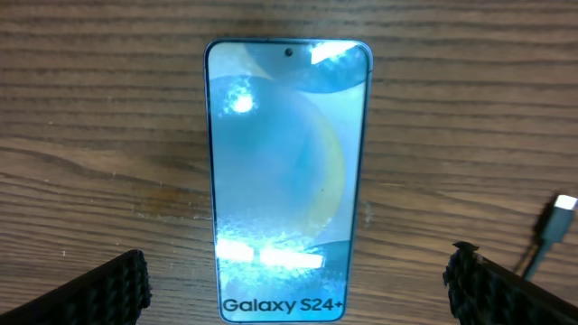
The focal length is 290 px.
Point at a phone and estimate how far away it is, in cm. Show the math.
Location: (287, 86)
Edges: (211, 181), (358, 181)
Span in the image = 358 - 211 = 147 px
True span ≈ 7.4 cm
Distance from the camera = focal length · true span / span in the image = 290 · 7.4 / 147 = 14.6 cm
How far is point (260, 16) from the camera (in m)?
0.133
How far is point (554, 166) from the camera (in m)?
0.161
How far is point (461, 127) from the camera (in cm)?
15.3
